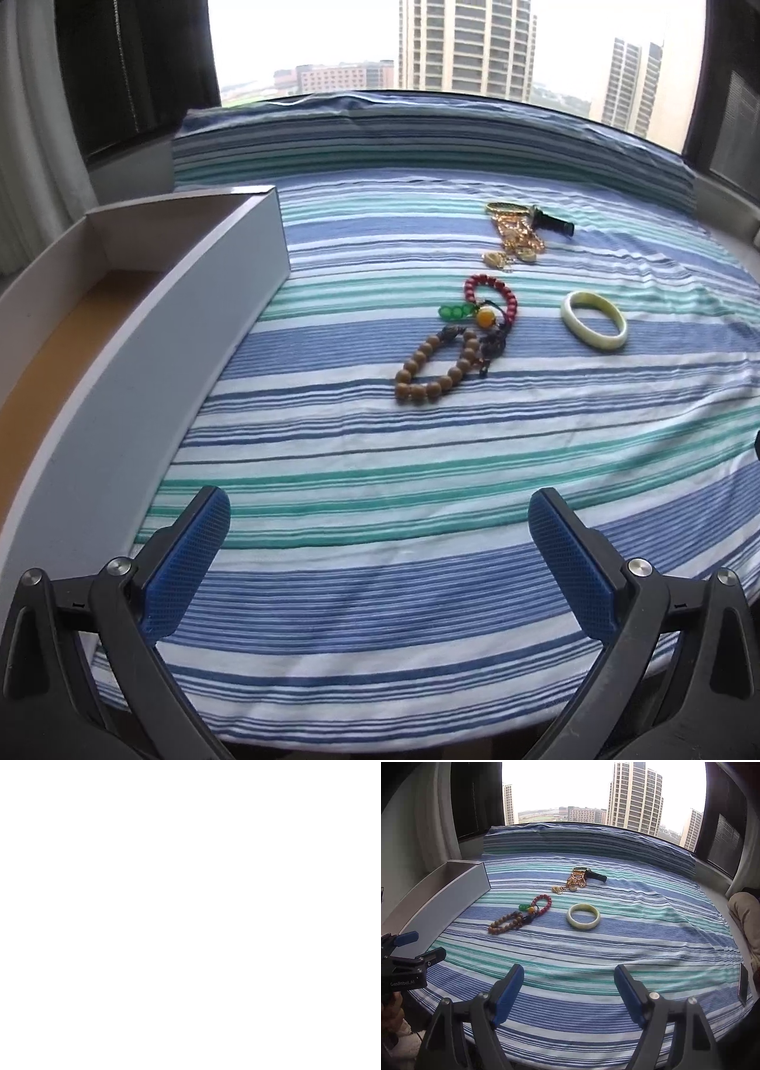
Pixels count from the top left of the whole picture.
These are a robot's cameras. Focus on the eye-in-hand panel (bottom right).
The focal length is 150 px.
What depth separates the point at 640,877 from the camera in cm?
49.8

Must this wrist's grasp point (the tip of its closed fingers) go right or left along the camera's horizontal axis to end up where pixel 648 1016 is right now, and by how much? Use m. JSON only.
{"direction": "right", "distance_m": 0.043}

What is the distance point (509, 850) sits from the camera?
2.113 feet

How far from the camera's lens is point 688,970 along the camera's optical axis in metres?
0.24

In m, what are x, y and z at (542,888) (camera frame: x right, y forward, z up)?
(-0.078, 0.420, 0.110)

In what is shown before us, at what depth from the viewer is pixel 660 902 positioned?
39.0 centimetres

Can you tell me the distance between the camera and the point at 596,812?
2.051ft

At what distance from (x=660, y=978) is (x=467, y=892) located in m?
0.53

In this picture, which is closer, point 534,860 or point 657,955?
point 657,955

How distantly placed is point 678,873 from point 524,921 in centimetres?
78.4

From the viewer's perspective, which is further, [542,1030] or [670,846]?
[670,846]

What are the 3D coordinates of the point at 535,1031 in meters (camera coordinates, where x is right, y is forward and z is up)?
(-0.050, 0.174, -0.161)

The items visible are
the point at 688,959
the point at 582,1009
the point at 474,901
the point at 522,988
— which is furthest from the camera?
the point at 474,901

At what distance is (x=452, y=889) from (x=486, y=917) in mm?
133

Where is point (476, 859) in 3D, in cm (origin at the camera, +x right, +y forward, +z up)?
(-51.6, 63.6, 37.0)

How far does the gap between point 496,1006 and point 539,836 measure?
2.379 ft

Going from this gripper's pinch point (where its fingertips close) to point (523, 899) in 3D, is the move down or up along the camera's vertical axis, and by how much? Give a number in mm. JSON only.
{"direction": "up", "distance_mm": 107}

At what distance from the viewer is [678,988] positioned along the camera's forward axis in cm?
21.2

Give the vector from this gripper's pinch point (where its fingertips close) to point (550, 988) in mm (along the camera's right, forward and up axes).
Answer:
(-31, 97, -69)

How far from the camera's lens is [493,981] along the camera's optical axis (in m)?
0.23

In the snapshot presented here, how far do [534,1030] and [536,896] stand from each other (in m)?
0.32

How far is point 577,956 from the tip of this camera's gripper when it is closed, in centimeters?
14.4

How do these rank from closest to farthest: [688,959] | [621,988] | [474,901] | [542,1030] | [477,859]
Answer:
[621,988]
[542,1030]
[688,959]
[474,901]
[477,859]

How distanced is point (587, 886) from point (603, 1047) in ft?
1.35

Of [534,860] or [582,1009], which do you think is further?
[534,860]

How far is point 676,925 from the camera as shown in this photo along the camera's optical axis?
0.33 m

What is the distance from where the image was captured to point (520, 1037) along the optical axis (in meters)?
0.16
